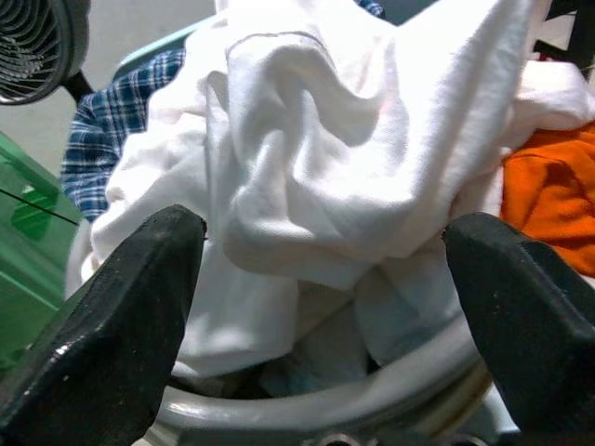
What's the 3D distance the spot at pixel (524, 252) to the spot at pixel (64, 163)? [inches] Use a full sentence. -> The estimated distance from the spot at pixel (64, 163) to the spot at pixel (524, 252) is 13.1 in.
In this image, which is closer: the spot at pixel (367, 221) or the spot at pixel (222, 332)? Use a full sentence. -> Between the spot at pixel (367, 221) and the spot at pixel (222, 332), the one that comes first in depth is the spot at pixel (367, 221).
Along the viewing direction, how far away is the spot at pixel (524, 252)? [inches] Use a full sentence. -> The spot at pixel (524, 252) sits 2.9 in from the camera.
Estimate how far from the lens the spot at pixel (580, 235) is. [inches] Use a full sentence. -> The spot at pixel (580, 235) lies at roughly 5.9 in from the camera.
